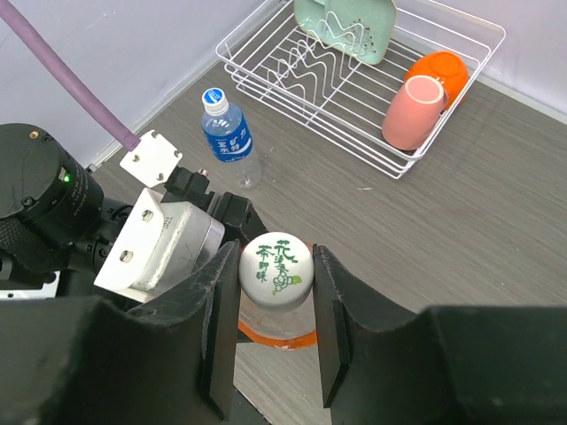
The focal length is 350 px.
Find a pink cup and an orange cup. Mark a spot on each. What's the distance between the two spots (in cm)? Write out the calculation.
Pink cup: pixel (412, 115), depth ≈ 52.8 cm
Orange cup: pixel (444, 65), depth ≈ 59.9 cm
Difference in the image plane ≈ 13.6 cm
Depth difference = 59.9 − 52.8 = 7.1 cm
Total distance = √(difference in the image plane² + depth difference²) = √(13.6² + 7.1²) = 15.3 cm
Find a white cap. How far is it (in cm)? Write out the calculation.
Position in the image: (215, 102)
Edge pixels: (210, 88), (219, 115)
Apparent span = √((219 − 210)² + (115 − 88)²) = 28 px
Real span ≈ 3.5 cm
Distance = focal length × real span ÷ apparent span = 350 × 3.5 ÷ 28 = 43.8 cm
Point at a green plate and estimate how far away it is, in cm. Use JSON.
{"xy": [359, 27], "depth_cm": 65.3}
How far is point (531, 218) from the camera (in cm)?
55.5
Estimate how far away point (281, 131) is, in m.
0.663
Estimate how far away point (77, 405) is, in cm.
3.6
